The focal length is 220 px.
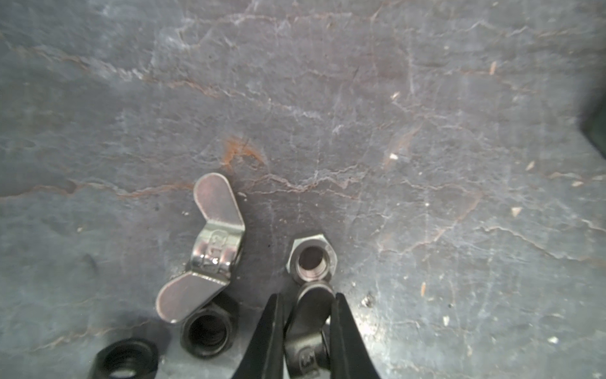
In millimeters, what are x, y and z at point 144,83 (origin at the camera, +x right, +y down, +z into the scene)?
(-68, -42, 92)

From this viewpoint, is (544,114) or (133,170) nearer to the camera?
(133,170)

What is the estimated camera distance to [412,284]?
11.2 cm

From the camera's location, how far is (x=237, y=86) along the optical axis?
9.7 cm

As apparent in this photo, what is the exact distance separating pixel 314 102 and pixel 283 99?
0.048 feet

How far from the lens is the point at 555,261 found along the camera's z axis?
0.122 meters

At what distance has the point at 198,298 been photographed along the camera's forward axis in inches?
3.39

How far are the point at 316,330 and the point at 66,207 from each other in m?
0.112

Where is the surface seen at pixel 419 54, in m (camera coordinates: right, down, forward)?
(0.058, -0.063, 0.106)

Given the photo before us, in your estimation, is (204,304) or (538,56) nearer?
(204,304)

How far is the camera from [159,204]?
3.78 inches

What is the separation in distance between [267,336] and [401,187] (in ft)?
0.277

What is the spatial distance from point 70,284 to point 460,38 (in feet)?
0.689

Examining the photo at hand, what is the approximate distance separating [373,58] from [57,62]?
135mm

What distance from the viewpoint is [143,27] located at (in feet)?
0.299

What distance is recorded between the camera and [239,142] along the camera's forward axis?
98 millimetres

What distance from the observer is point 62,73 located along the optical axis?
89mm

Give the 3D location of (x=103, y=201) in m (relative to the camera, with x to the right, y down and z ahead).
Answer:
(-0.085, 0.005, 0.094)

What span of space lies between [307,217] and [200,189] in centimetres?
4.9

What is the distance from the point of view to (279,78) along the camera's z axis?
0.098 meters

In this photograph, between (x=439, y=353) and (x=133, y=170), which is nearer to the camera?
(x=133, y=170)
